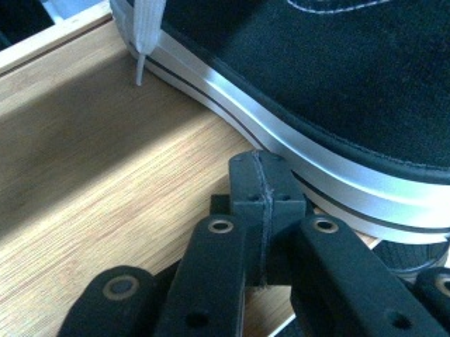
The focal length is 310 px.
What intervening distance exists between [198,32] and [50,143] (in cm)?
9.3

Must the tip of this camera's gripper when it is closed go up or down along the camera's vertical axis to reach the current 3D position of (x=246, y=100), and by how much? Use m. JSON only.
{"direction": "up", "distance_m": 0.034}

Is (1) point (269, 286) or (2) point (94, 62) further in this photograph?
(2) point (94, 62)

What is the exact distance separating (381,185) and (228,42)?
0.243 feet

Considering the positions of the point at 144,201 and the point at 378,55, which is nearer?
the point at 378,55

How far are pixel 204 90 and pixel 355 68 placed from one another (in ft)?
0.21

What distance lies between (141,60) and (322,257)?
0.13m

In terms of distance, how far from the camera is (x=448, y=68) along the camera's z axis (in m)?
0.08

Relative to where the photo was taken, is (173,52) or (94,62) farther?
(94,62)

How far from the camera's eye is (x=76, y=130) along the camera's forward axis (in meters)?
0.15

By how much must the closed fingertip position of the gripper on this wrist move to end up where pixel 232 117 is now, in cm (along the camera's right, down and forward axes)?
(-0.7, -2.9, 1.6)

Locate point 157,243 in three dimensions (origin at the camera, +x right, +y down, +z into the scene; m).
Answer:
(-0.025, 0.028, 0.112)

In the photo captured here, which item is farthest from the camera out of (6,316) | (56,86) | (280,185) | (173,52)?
(56,86)

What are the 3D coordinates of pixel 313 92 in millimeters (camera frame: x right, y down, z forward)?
(29, -25, 101)

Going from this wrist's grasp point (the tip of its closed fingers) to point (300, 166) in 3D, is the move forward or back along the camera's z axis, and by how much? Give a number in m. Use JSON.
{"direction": "back", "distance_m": 0.020}

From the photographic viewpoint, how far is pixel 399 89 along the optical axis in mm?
84

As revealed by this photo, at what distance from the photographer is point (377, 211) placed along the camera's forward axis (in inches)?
3.27

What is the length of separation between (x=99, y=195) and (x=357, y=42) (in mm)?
111

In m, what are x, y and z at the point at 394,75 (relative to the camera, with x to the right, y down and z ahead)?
(0.047, -0.026, 0.084)

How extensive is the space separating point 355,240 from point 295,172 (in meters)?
0.03

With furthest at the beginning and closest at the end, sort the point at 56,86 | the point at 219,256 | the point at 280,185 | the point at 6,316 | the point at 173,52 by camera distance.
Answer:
the point at 56,86 > the point at 173,52 > the point at 6,316 > the point at 280,185 > the point at 219,256

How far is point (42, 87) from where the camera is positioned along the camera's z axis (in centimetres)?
17.9

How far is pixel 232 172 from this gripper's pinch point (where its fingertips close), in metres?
0.02

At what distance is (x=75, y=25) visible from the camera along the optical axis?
202mm

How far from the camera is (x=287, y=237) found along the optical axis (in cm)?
8.0

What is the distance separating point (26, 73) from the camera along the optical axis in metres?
0.19

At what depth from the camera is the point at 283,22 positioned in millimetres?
99
